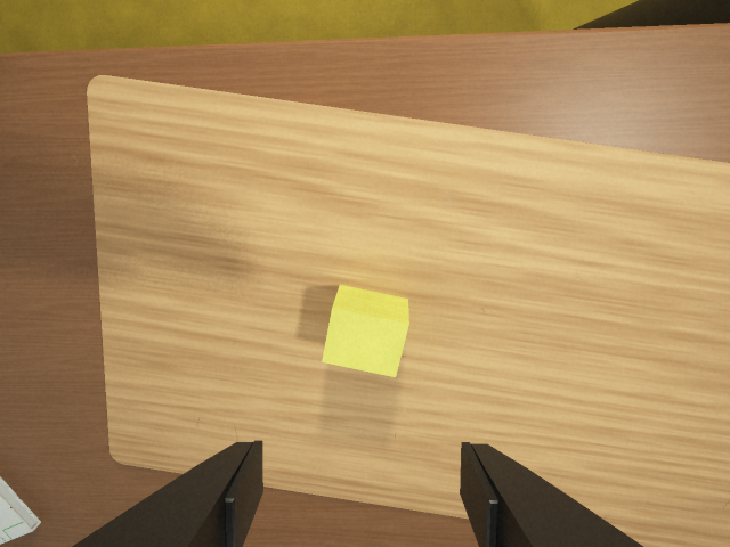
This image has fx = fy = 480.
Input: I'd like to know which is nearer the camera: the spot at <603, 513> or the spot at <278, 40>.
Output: the spot at <603, 513>
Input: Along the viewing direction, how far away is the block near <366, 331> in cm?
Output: about 27.0 centimetres
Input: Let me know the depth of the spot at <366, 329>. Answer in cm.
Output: about 27.0 centimetres
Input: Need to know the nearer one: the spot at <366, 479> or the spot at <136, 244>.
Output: the spot at <136, 244>
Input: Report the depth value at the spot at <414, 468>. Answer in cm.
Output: about 34.5 centimetres
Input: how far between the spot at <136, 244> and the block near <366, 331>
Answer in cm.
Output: about 15.7 centimetres
